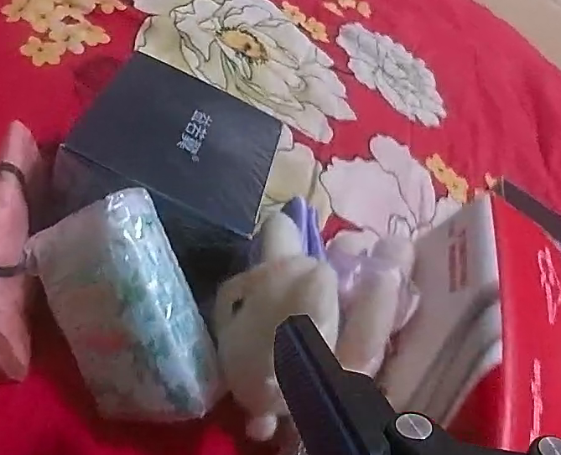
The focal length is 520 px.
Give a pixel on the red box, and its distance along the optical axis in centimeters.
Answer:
[531, 326], 18.1 centimeters

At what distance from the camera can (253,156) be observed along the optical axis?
0.202m

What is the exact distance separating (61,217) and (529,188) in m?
0.388

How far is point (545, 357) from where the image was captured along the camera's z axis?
0.178 meters

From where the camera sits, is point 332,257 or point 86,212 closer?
point 86,212

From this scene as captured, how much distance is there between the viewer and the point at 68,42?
267 mm

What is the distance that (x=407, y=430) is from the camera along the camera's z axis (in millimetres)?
82

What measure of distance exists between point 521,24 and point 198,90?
71.0 centimetres

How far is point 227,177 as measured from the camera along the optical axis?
7.42 inches

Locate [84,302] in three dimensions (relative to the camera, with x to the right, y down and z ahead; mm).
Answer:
(-64, 26, 161)

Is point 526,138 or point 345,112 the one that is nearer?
point 345,112

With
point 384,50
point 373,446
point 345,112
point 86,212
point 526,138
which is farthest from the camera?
point 526,138

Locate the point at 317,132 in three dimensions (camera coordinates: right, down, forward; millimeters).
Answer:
(24, -57, 314)

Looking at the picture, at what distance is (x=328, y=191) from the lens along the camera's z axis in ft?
0.943

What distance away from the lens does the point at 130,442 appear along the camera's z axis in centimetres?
17.5

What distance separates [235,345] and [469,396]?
8.3cm

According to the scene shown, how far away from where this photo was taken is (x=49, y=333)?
0.594ft

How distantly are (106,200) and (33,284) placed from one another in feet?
0.163
